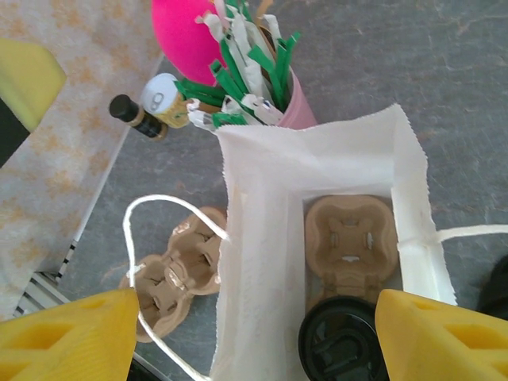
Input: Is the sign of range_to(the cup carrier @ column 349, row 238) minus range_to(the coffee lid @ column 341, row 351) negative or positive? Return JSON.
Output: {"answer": "positive"}
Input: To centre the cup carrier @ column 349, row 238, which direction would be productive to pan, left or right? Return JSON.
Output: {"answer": "right"}
